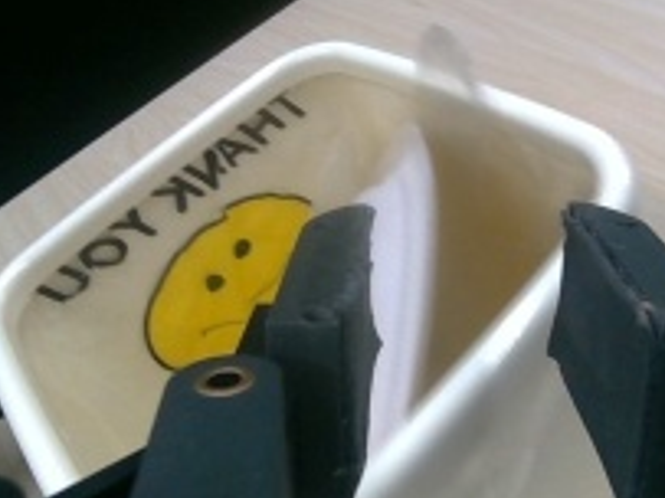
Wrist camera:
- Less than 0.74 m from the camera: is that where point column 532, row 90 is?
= Yes
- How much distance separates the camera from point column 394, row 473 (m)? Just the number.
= 0.143
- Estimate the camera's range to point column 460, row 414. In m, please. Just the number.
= 0.147
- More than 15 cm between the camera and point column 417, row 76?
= Yes
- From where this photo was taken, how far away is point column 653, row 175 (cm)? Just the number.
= 35.1
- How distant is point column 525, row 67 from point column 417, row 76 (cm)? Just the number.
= 24.5
